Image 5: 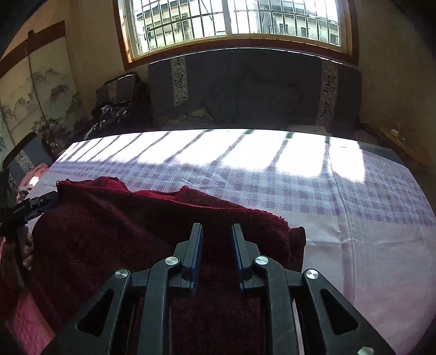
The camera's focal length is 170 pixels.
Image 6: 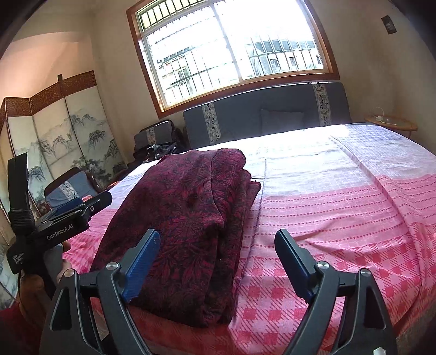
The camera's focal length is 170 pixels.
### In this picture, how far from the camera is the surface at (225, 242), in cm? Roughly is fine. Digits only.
17

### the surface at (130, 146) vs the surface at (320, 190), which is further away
surface at (130, 146)

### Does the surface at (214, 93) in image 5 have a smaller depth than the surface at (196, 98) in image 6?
Yep.

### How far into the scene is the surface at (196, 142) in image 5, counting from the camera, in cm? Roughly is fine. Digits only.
37

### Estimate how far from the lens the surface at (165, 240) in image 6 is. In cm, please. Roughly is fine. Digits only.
17

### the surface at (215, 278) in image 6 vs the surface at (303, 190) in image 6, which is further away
surface at (303, 190) in image 6

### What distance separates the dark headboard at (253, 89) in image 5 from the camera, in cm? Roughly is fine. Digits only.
90

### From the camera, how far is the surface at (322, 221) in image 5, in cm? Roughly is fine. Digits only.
19

